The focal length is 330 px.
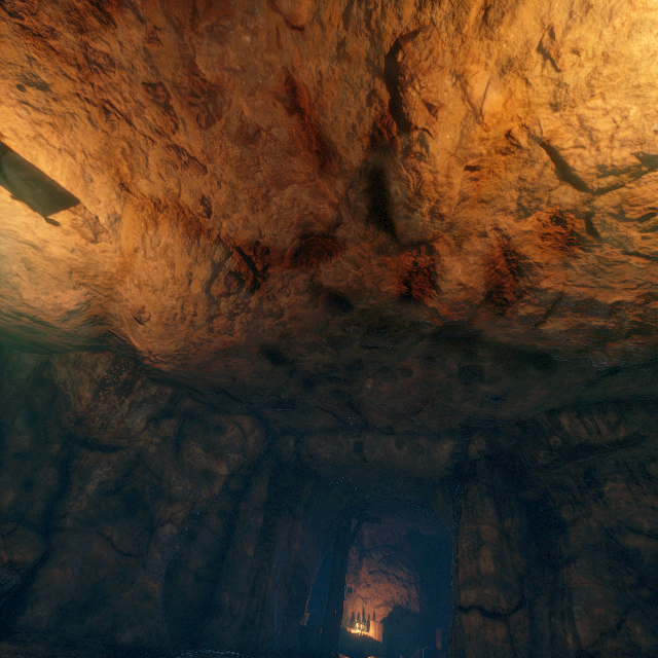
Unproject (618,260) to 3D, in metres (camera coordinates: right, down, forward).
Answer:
(3.21, -0.76, 3.65)

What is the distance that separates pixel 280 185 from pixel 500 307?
3.58m

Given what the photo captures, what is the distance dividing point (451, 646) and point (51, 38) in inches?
450

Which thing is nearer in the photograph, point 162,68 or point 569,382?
point 162,68

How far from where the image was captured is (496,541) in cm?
695

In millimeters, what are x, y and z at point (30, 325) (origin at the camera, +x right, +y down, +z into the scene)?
(-5848, -70, 6441)

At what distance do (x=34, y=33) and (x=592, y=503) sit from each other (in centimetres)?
1139

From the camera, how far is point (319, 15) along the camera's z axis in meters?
2.96

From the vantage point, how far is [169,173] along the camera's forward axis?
14.7 ft

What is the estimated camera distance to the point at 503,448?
25.6 ft

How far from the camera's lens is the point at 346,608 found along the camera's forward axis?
15.3 m

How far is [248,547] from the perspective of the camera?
9.03 metres

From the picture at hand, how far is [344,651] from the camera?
13125mm

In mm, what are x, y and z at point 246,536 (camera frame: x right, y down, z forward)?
(-2323, 5815, 9234)

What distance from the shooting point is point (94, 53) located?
3.56 m

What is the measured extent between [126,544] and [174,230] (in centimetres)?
744

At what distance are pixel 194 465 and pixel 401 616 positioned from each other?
40.2 feet

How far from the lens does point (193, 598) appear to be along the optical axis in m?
8.44

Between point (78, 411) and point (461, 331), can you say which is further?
point (78, 411)

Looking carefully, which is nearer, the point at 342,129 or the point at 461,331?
the point at 342,129

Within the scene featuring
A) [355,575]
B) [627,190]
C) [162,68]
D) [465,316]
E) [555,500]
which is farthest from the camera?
[355,575]

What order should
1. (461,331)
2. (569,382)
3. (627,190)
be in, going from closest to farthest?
(627,190)
(461,331)
(569,382)

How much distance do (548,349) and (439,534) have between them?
510 inches
